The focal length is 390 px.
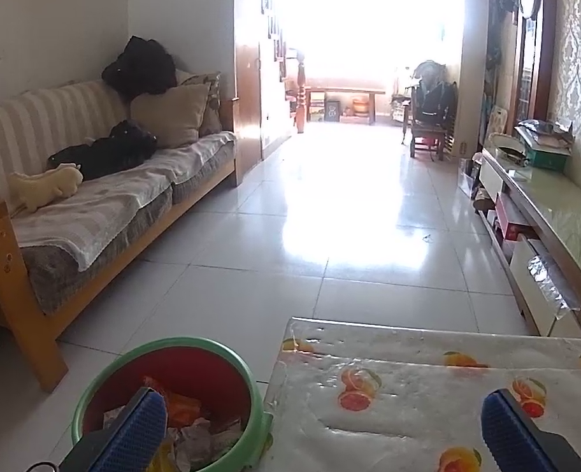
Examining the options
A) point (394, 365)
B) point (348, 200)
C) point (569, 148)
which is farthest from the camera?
point (348, 200)

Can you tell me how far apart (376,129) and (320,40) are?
52.00 inches

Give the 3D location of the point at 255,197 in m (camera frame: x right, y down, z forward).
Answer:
(-0.215, -0.242, 2.417)

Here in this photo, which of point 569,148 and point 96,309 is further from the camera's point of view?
point 569,148

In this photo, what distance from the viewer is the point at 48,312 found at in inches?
39.35

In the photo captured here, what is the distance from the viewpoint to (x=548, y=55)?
68.82 inches

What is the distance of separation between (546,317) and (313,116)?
4.391 m

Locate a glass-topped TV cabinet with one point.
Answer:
(579, 232)

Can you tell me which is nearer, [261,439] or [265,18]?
[261,439]

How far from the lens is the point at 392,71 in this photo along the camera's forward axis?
456.7 centimetres

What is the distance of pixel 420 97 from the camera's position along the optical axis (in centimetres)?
315.6

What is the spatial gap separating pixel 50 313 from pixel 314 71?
4.496 meters

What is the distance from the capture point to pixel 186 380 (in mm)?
527

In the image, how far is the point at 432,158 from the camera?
333.2cm

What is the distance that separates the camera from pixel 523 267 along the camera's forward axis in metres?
1.263

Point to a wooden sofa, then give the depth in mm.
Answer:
(81, 213), 1250 mm

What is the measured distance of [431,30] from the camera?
157.11 inches

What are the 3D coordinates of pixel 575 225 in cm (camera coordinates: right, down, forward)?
(95.4, -6.5, 107.0)

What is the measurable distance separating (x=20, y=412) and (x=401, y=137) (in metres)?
4.202
